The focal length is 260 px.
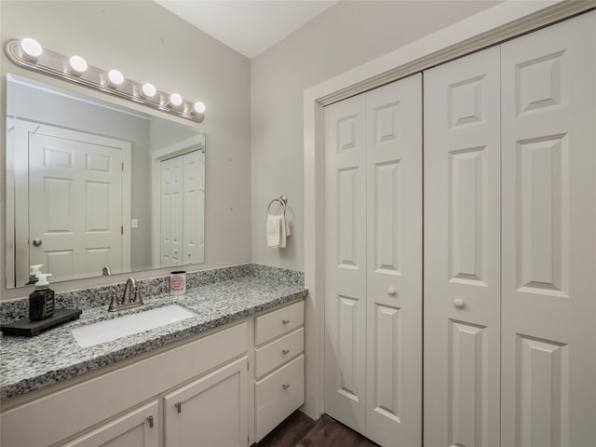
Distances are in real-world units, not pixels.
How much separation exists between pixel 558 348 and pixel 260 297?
1244 mm

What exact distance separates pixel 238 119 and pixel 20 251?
1413 mm

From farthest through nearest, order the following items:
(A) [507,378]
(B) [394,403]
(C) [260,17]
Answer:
(C) [260,17]
(B) [394,403]
(A) [507,378]

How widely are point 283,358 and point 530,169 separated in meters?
1.44

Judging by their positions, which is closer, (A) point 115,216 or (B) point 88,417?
(B) point 88,417

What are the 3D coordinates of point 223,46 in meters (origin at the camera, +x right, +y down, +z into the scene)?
(-0.51, -1.23, 1.84)

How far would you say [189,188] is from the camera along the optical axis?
1.66 metres

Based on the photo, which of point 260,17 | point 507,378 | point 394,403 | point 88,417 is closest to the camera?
point 88,417

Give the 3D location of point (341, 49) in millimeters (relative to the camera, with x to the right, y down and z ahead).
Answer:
(245, -981, 1495)

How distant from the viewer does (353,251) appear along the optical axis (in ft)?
4.88

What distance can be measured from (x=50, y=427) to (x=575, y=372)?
169cm

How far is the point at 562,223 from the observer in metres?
0.94

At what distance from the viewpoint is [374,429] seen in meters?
1.42

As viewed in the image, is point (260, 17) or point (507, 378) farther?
point (260, 17)

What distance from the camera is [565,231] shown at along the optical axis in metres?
0.94

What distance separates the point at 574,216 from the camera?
925 millimetres

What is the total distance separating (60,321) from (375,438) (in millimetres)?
1603

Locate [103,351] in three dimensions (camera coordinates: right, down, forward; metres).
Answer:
(-0.62, 0.41, 0.84)

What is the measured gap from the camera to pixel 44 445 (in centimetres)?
74

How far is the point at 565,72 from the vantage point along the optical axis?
935 mm

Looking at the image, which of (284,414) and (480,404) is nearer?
(480,404)

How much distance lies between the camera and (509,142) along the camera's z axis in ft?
3.38

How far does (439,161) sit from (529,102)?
35cm
